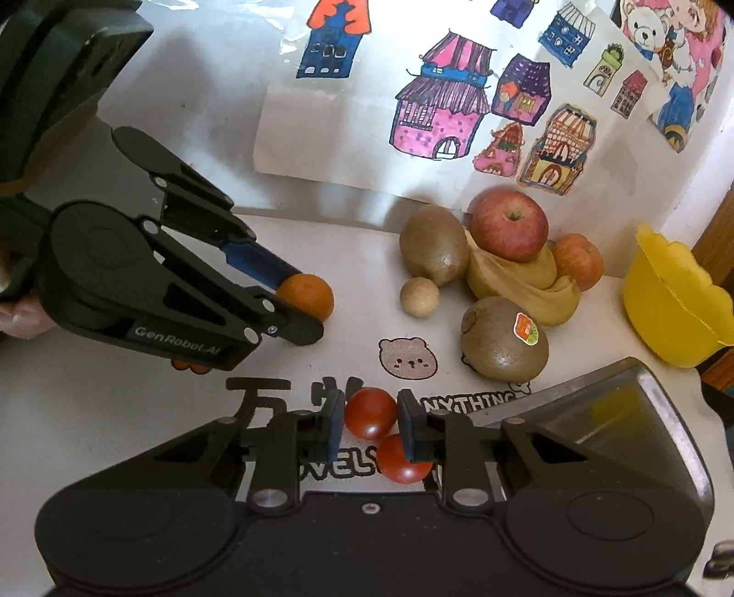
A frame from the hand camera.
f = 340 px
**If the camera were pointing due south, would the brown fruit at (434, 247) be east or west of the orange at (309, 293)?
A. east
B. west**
B.

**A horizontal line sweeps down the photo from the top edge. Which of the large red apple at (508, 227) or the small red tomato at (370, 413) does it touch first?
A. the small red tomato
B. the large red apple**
B.

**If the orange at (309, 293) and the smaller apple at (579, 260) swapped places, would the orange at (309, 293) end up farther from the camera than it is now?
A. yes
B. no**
A.

